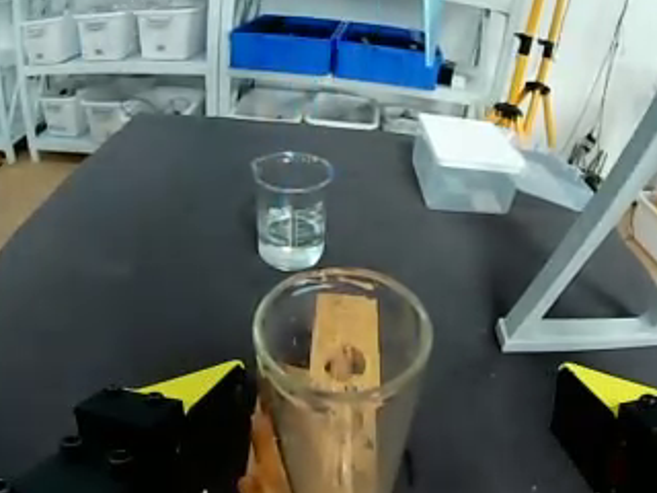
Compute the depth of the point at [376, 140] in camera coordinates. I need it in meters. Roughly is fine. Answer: 0.60 meters from the camera.
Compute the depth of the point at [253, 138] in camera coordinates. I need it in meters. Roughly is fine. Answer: 0.58 meters from the camera.
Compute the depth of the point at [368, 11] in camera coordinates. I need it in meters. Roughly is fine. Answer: 1.95 meters from the camera.
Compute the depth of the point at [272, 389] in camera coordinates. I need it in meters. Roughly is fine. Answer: 0.07 meters from the camera.
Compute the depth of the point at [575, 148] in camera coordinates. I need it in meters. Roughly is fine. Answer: 2.23 meters from the camera.
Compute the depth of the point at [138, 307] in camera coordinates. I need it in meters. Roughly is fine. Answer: 0.32 meters from the camera.
